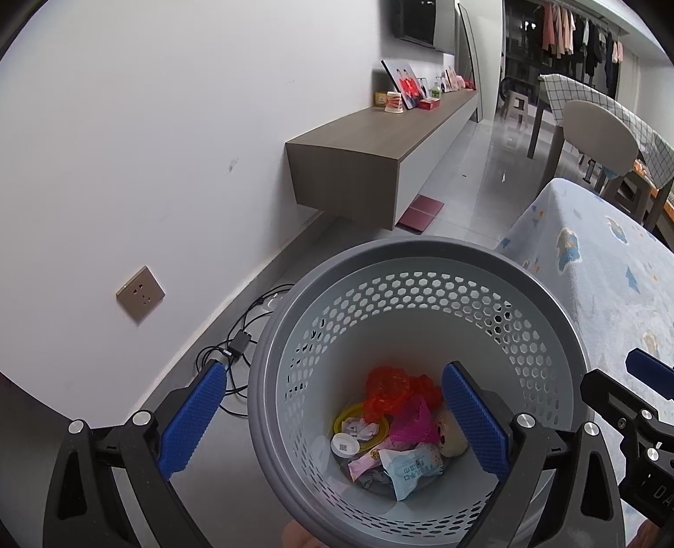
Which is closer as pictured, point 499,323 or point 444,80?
point 499,323

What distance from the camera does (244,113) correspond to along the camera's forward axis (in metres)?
0.513

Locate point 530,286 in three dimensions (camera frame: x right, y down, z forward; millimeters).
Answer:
(175, 10, 199)

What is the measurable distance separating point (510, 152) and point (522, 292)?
2295 millimetres

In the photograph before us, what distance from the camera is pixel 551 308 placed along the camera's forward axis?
180 millimetres

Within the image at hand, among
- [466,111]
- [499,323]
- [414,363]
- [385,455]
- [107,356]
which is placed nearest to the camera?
[499,323]

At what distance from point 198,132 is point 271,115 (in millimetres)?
216

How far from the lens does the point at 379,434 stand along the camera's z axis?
1.039 feet

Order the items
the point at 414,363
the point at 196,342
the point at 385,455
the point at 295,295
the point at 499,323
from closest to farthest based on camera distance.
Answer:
the point at 295,295, the point at 499,323, the point at 385,455, the point at 414,363, the point at 196,342

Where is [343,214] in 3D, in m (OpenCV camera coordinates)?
(0.018, -0.164, 0.739)

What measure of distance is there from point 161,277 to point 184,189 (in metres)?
0.187

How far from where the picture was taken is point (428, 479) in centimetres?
28.1

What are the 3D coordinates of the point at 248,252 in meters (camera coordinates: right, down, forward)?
(-0.238, -0.060, 0.697)

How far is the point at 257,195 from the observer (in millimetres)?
653

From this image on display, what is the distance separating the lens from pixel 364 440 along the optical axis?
32.2 cm

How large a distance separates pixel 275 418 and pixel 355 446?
9.05 inches

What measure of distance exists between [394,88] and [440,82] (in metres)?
0.769

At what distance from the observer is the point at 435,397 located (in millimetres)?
331

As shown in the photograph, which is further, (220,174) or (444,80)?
(444,80)

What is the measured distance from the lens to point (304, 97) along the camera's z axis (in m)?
0.646

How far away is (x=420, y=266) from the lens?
253 millimetres

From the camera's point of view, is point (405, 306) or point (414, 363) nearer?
point (405, 306)

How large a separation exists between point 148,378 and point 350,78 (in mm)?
1106
